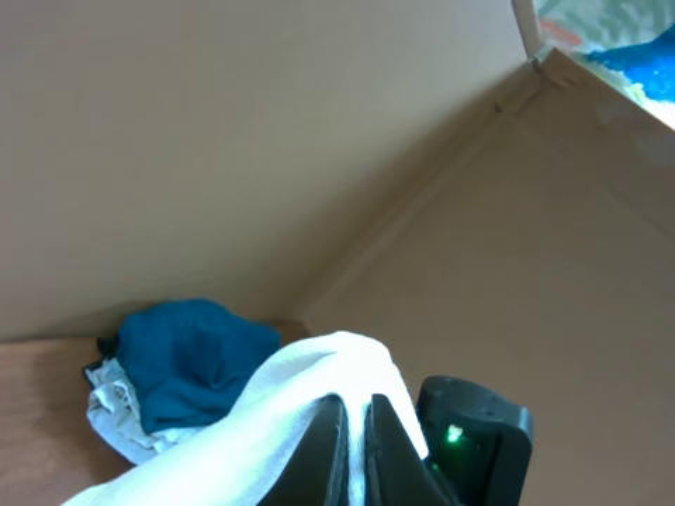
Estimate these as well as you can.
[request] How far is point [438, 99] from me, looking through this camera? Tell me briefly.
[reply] I'd say 28.4 inches.
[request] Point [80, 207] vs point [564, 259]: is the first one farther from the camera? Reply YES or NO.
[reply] NO
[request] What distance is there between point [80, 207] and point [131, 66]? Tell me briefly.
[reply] It comes to 6.5 inches.
